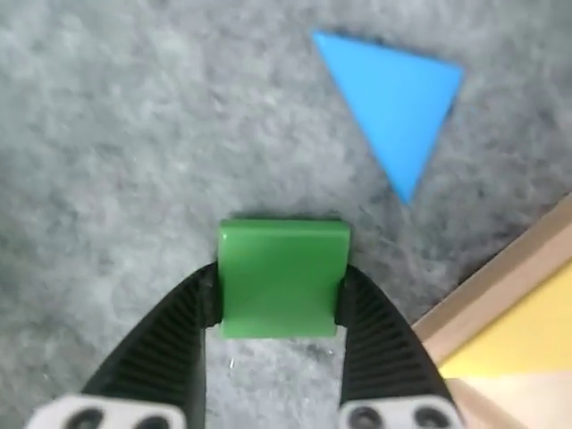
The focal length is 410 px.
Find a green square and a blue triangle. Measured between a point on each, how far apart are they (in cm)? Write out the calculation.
Green square: at (281, 267), depth ~ 10.9 cm
Blue triangle: at (399, 93), depth ~ 9.2 cm
Gap in the image plane ~ 5.0 cm
Depth gap = 10.9 - 9.2 = 1.7 cm
Straight-line distance = sqrt(gap in the image plane**2 + depth gap**2) = sqrt(5.0**2 + 1.7**2) = 5.3 cm
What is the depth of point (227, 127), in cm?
10.5
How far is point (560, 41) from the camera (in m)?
0.094
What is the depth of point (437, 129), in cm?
9.5
